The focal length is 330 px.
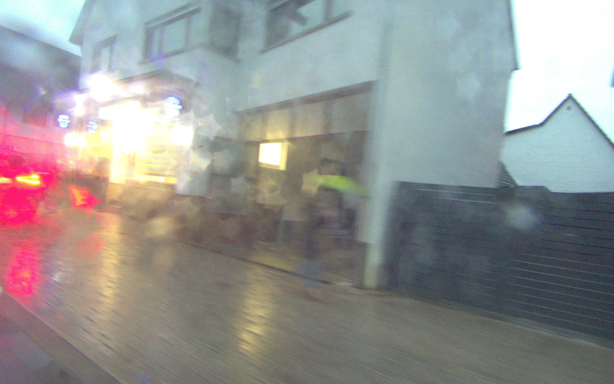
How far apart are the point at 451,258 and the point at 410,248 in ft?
2.14

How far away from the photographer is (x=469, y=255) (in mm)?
5012

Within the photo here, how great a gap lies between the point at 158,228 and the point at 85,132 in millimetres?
6984

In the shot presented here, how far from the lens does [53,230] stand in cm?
780

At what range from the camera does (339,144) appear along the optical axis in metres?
12.3

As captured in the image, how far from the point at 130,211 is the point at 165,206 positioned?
75.9 inches

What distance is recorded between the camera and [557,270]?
14.5 feet

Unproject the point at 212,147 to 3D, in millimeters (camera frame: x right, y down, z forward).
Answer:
(-2535, -1163, 9090)

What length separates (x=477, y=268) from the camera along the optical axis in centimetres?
496

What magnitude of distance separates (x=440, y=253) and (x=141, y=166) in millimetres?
9256

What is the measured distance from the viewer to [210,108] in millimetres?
9027

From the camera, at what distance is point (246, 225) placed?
845 cm

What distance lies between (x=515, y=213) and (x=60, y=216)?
1091 centimetres

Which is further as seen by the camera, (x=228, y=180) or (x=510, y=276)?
(x=228, y=180)

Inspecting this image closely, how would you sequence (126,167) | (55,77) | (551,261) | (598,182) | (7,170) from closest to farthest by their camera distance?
(551,261) < (7,170) < (126,167) < (598,182) < (55,77)

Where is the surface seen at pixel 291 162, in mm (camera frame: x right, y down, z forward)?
(-503, -918, 10915)

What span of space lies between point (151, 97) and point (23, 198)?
13.6ft

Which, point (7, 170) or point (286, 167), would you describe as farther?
point (286, 167)

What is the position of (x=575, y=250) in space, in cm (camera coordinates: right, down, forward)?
(358, 74, 433)

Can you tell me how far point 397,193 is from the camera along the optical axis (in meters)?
5.90

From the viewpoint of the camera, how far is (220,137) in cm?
918

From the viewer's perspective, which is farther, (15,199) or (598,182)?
(598,182)

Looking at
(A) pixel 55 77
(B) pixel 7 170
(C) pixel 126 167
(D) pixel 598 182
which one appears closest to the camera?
(B) pixel 7 170
